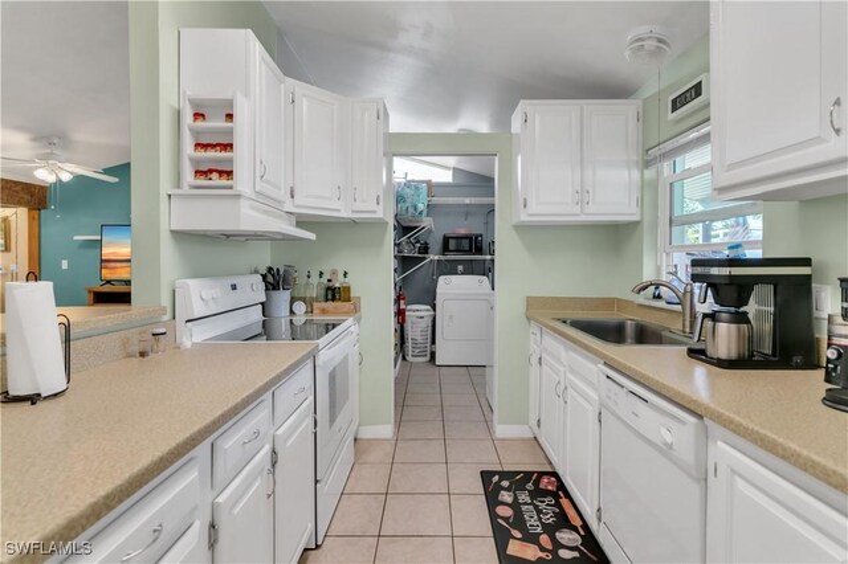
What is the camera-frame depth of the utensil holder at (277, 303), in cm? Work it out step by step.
Edge pixels: (277, 289), (277, 317)
Actual size across the view: about 17.7 cm
Apparent size = 317 - 289 = 28 px
Focal length: about 400 px
Depth = focal length * actual size / apparent size = 400 * 17.7 / 28 = 252.9 cm
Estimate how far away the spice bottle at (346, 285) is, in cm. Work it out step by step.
Edge pixels: (345, 270), (346, 301)
Actual size across the view: about 22.8 cm
Apparent size = sqrt((346 - 345)^2 + (301 - 270)^2) = 31 px
Depth = focal length * actual size / apparent size = 400 * 22.8 / 31 = 294.2 cm
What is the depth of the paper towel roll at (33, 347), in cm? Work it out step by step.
Edge pixels: (36, 281), (38, 399)
Actual size across the view: about 28.4 cm
Apparent size = sqrt((38 - 36)^2 + (399 - 281)^2) = 118 px
Depth = focal length * actual size / apparent size = 400 * 28.4 / 118 = 96.3 cm
